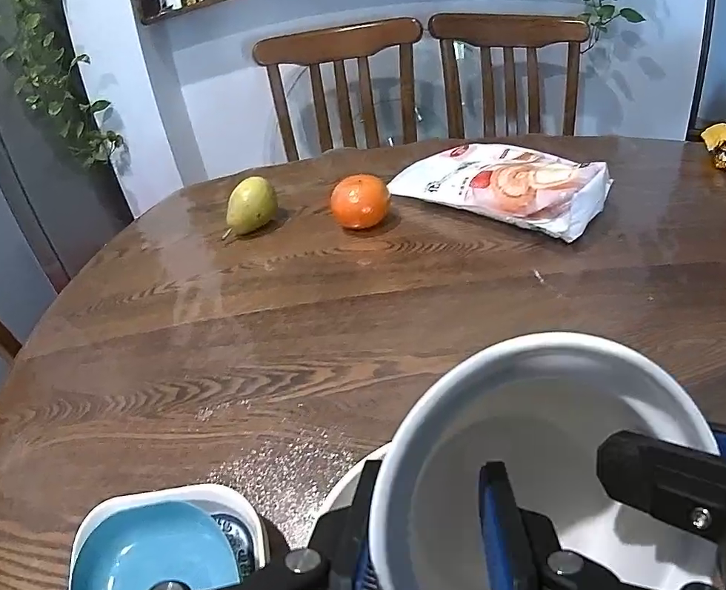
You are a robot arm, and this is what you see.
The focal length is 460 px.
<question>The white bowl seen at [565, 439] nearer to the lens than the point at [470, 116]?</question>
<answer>yes</answer>
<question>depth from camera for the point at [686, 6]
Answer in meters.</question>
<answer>about 0.980 m</answer>
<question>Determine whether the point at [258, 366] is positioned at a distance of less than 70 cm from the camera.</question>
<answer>yes</answer>
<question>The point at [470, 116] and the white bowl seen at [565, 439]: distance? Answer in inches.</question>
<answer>about 49.7 in</answer>
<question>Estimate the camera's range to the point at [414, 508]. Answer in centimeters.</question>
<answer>about 9.6 cm</answer>
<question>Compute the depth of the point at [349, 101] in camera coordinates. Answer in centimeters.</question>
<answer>about 115.6 cm</answer>
